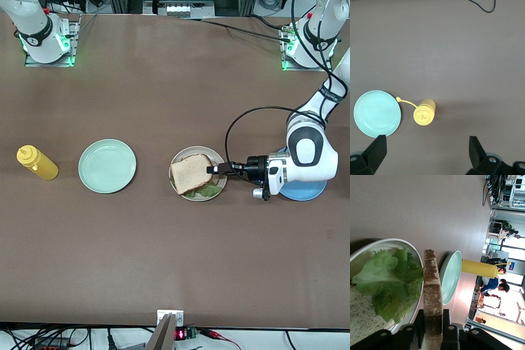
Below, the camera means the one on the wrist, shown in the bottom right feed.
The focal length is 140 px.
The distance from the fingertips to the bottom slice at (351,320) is 11cm.
